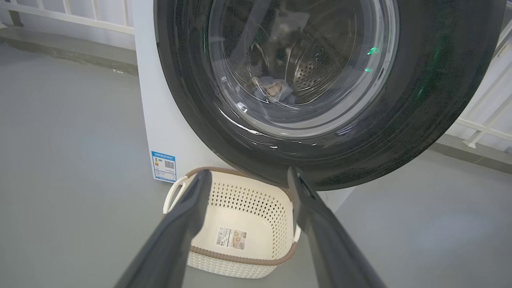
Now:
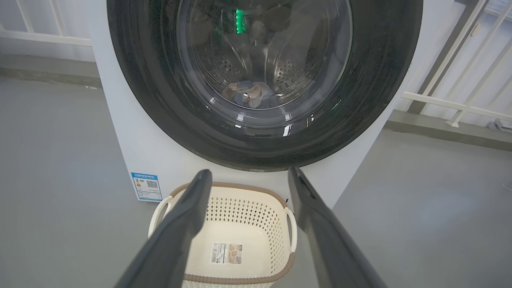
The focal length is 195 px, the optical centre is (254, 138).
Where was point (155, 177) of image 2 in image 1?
[173, 158]
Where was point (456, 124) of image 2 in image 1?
[473, 144]
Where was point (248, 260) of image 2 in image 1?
[251, 247]
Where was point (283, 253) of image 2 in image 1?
[285, 243]
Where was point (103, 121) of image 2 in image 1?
[127, 104]
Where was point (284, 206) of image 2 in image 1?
[290, 200]
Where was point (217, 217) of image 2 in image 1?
[226, 204]
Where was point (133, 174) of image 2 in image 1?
[152, 153]
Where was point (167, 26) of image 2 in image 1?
[203, 18]
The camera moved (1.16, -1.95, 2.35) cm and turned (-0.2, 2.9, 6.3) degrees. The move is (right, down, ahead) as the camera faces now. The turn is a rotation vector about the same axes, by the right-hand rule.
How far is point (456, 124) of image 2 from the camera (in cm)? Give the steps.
Match in image 1: (473, 144)
Lens distortion: too large to triangulate
Estimated depth ≈ 114.0 cm
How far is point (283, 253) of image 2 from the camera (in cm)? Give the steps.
Match in image 1: (285, 243)
Lens distortion: small
Without the rotation = (285, 243) rotated by (0.2, -2.9, -6.3) degrees = (286, 238)
Parallax in y = 238 − 253 = -15 px
Pixels from centre = 238 − 138 = 100 px
Depth = (focal length × move down − pixels from centre × move ahead) / parallax = (195 × (-1.95) − 100 × 2.35) / (-15) = (-380.25 − 235) / (-15) = -615.25 / (-15) = 41.0 cm
